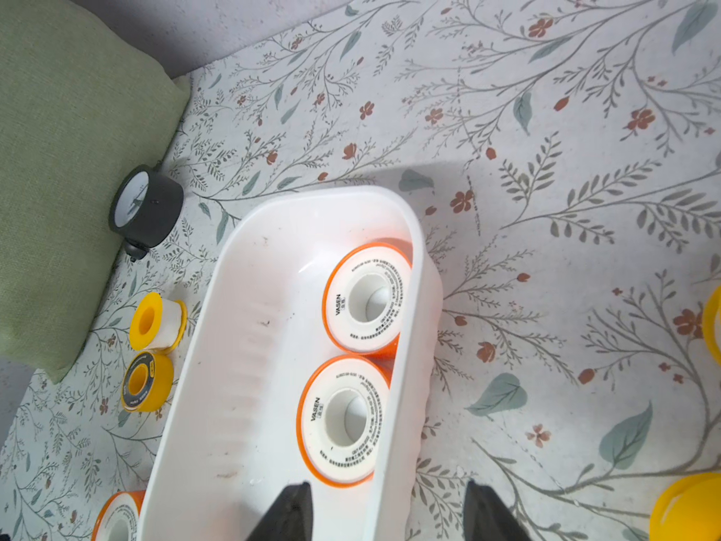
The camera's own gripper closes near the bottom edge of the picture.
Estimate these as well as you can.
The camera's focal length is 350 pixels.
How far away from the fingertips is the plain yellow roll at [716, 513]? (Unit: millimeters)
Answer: 127 millimeters
